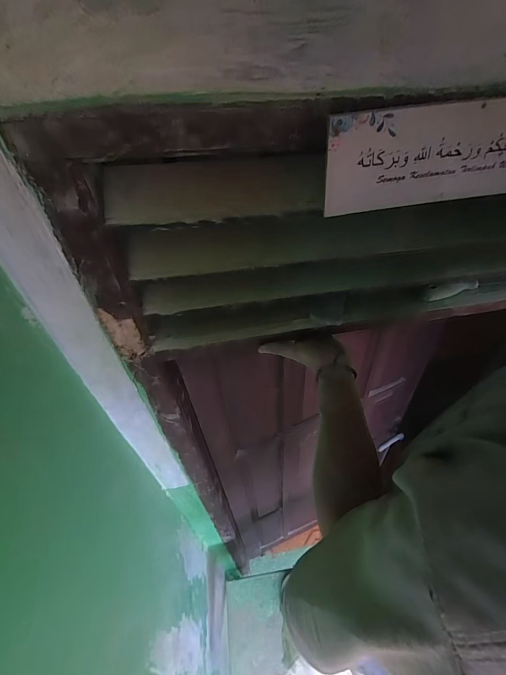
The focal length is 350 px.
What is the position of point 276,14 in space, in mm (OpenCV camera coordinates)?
(19, -247, 266)

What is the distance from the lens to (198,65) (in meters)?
0.284

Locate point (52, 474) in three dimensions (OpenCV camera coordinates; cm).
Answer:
(-28.9, 19.9, 53.9)

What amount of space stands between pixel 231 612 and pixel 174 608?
36.9cm

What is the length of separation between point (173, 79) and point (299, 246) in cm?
21.0

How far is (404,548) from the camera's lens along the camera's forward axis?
13.0cm

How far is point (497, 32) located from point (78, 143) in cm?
38.0

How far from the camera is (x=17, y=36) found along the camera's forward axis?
264 mm

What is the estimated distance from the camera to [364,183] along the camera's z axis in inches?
14.50

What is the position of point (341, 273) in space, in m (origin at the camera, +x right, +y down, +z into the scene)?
(0.125, -0.090, 0.474)

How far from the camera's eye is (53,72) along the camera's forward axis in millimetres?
282

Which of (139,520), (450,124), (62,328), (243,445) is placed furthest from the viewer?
(243,445)

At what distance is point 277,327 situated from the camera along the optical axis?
531 millimetres

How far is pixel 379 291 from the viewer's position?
0.503 metres

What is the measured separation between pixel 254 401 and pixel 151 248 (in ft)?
1.928

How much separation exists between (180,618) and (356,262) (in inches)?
35.39

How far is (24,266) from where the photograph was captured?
0.394m

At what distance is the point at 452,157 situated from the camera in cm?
35.8

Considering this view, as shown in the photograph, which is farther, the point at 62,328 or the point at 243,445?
the point at 243,445

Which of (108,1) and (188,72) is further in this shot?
(188,72)

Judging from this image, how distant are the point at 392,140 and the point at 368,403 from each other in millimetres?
961

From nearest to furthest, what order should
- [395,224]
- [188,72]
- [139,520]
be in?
[188,72] < [395,224] < [139,520]

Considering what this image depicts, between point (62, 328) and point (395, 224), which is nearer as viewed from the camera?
point (395, 224)
